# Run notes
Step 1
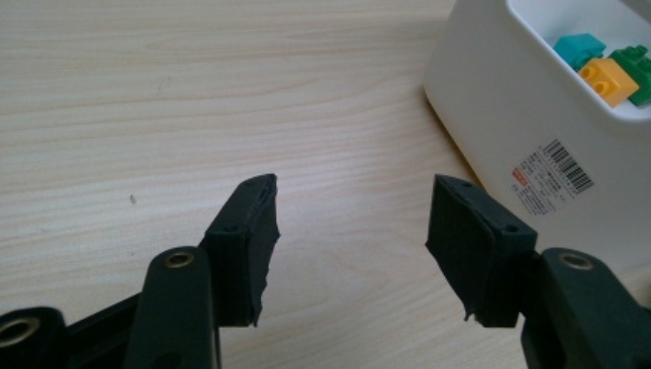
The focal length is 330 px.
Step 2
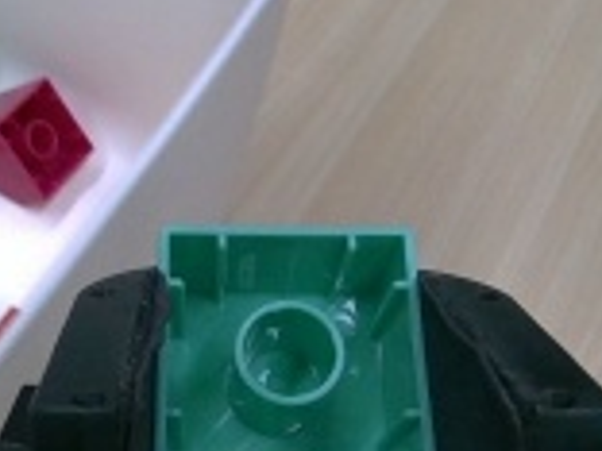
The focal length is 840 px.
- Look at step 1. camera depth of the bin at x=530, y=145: 15.8 cm
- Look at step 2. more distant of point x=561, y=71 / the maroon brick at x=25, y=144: point x=561, y=71
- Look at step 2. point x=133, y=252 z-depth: 16.0 cm
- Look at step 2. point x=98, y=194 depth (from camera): 30.1 cm
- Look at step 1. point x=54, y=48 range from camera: 20.8 cm
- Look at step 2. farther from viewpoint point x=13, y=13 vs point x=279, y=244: point x=13, y=13
